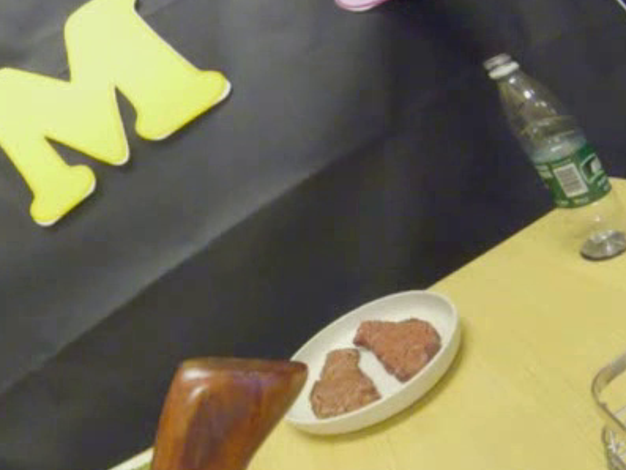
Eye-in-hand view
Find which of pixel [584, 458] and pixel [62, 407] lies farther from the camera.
pixel [62, 407]
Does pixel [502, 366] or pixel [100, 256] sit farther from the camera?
pixel [100, 256]
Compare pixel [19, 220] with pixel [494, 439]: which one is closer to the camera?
pixel [494, 439]
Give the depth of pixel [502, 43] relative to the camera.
71 cm
